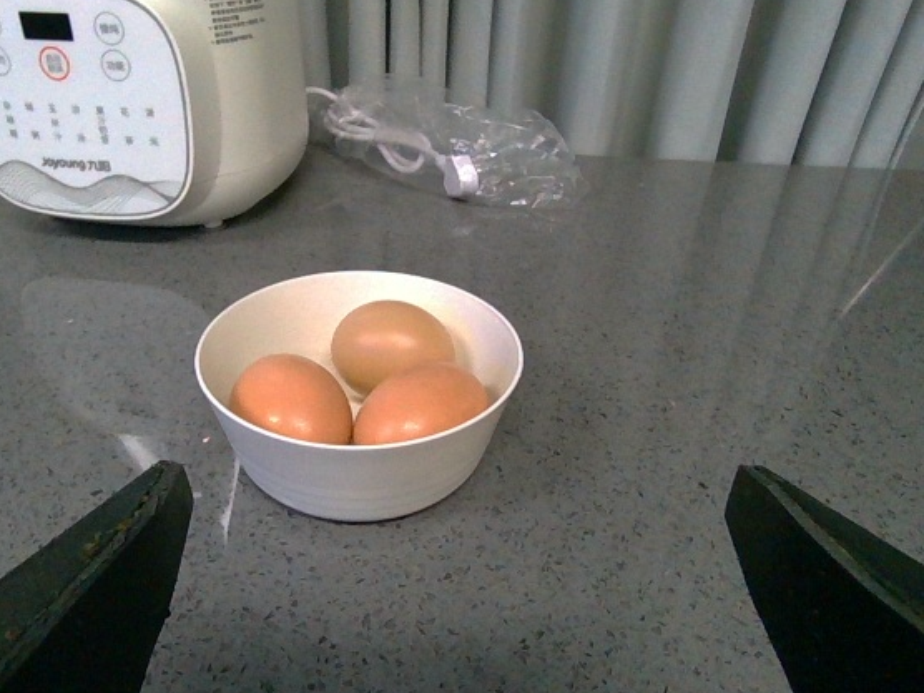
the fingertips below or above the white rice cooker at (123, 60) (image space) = below
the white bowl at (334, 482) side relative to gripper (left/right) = left
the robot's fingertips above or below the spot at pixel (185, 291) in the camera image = below
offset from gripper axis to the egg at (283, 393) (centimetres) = left: 4.6; down: 6.2
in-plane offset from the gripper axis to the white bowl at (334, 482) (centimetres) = left: 2.7; down: 7.5
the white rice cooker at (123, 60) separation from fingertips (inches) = 13.9
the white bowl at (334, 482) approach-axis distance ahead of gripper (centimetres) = 8.1
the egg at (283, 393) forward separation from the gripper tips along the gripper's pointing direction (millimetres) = 111
